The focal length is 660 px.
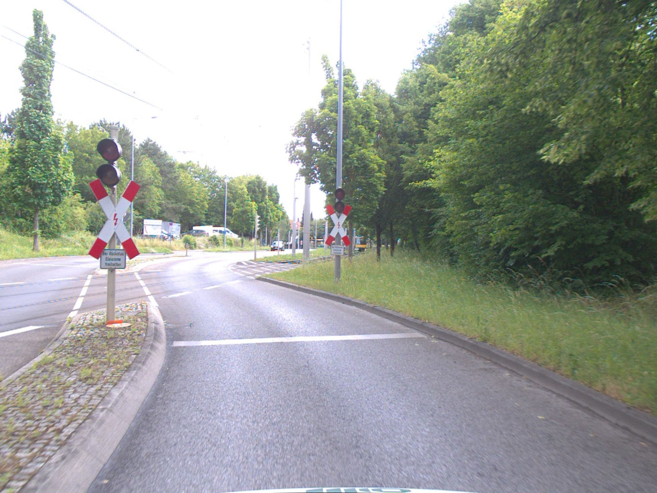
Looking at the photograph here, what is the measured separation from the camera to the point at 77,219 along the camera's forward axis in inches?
2149

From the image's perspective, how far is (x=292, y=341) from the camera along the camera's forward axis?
10058mm

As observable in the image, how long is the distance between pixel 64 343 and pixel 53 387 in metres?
3.03

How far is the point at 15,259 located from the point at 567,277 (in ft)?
87.1

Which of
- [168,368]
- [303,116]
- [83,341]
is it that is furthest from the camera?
[303,116]

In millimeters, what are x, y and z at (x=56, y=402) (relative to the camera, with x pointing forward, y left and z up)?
(5668, 2326, -1272)

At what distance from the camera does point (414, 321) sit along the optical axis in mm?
11960

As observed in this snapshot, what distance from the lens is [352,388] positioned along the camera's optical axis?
694 centimetres

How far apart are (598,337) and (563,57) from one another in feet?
11.0

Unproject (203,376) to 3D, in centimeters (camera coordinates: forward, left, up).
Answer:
(768, 145, -143)

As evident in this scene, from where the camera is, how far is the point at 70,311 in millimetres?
14237

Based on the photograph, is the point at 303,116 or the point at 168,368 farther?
the point at 303,116

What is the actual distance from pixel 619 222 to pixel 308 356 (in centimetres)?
944

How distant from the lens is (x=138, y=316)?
1179 centimetres

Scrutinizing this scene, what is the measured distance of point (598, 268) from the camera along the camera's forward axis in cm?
1672

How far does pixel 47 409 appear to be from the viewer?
5390 mm

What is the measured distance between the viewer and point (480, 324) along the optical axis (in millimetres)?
10010

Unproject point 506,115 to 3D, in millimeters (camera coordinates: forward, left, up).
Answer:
(14439, -3880, 2723)

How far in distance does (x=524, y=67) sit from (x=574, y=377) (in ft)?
12.0

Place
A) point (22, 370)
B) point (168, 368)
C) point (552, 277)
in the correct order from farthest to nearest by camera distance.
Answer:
point (552, 277) > point (168, 368) > point (22, 370)

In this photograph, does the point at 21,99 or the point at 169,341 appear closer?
the point at 169,341

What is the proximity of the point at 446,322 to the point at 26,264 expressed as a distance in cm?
2534

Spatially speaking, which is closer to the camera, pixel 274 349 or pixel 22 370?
pixel 22 370
